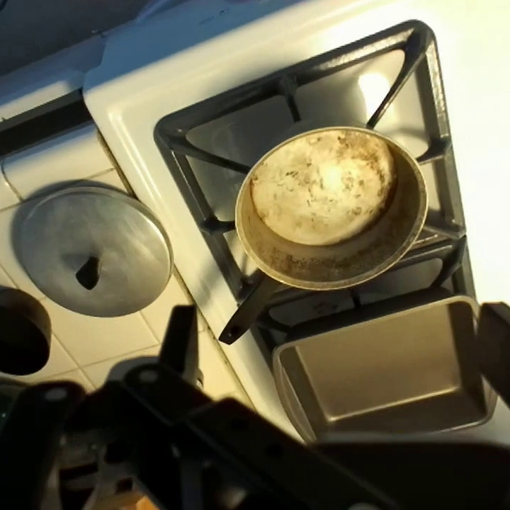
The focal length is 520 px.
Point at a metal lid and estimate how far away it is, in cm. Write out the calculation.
Position in the image: (103, 234)
Opposite edges: (24, 270), (165, 233)
Span in the image = √((165 − 24)² + (270 − 233)²) = 146 px
True span ≈ 15.8 cm
Distance = focal length × true span ÷ span in the image = 520 × 15.8 ÷ 146 = 56.3 cm
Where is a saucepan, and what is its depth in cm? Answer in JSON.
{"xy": [329, 206], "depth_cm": 50.3}
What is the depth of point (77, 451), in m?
0.101
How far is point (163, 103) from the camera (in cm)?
47.5
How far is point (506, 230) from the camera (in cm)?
55.5
